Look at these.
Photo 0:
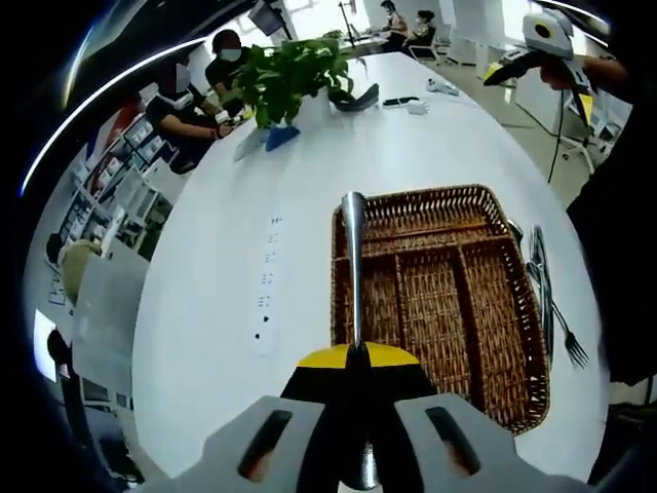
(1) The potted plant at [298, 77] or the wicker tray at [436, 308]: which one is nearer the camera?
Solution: The wicker tray.
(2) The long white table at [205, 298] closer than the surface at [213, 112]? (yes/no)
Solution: Yes.
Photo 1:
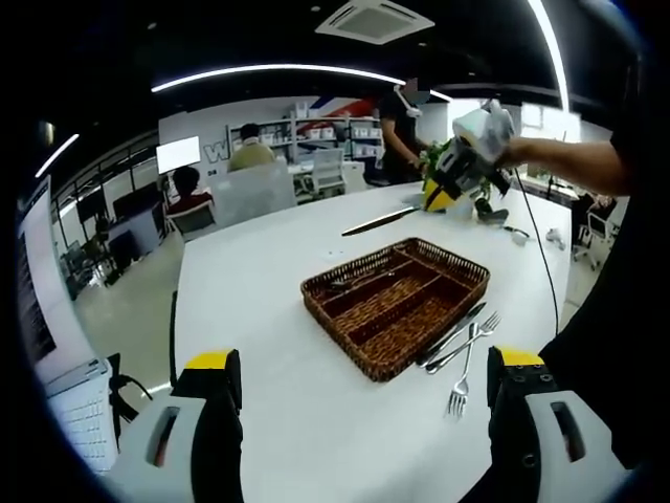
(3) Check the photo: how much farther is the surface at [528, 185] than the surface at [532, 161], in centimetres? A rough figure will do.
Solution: 209 cm.
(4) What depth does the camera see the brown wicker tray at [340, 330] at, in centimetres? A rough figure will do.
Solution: 33 cm.
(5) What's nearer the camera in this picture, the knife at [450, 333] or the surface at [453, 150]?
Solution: The surface at [453, 150].
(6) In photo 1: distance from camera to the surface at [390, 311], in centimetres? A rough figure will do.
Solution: 38 cm.
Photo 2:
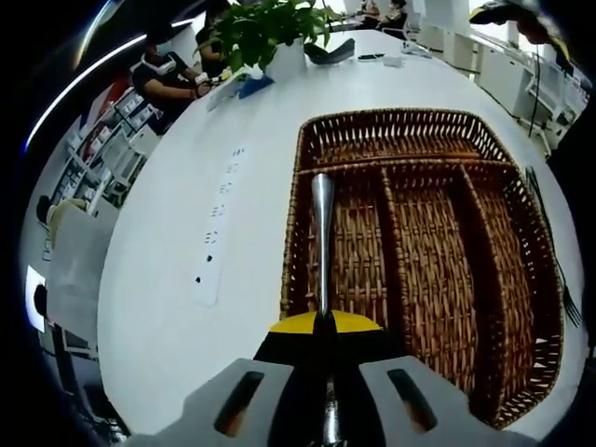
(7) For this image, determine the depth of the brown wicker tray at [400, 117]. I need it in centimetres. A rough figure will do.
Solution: 20 cm.
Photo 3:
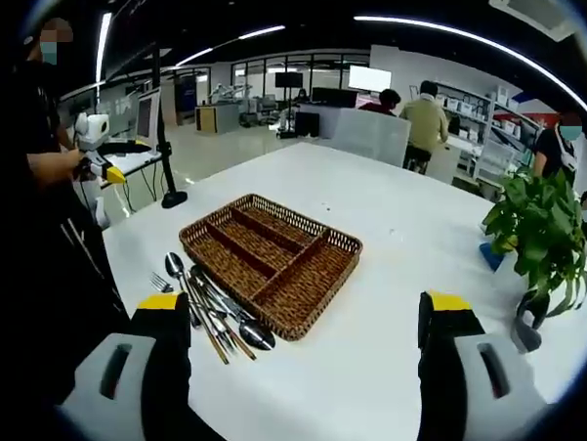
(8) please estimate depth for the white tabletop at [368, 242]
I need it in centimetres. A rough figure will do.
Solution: 51 cm.
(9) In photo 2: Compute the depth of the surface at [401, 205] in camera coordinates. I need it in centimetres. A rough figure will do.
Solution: 19 cm.
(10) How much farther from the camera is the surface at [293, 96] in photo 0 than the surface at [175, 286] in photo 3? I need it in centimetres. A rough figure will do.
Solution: 6 cm.
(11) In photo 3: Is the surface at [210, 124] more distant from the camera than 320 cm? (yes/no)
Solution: Yes.
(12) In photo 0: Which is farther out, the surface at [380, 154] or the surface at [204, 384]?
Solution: The surface at [380, 154].
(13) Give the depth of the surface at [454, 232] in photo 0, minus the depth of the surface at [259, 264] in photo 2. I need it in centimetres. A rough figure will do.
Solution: 10 cm.
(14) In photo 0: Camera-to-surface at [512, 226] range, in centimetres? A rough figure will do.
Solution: 28 cm.
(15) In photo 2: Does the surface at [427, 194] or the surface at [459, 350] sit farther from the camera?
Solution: The surface at [427, 194].
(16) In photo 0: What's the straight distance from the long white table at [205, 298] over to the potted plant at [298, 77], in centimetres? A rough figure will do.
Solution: 55 cm.
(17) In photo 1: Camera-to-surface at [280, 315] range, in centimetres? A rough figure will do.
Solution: 42 cm.
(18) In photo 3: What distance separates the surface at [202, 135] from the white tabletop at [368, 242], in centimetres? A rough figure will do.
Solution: 533 cm.
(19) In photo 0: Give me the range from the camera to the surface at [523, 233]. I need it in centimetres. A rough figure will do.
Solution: 27 cm.
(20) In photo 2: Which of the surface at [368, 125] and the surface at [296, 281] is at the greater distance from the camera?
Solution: The surface at [368, 125].
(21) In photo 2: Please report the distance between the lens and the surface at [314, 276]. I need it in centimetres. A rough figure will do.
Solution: 18 cm.
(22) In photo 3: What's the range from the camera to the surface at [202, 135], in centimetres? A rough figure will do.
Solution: 463 cm.
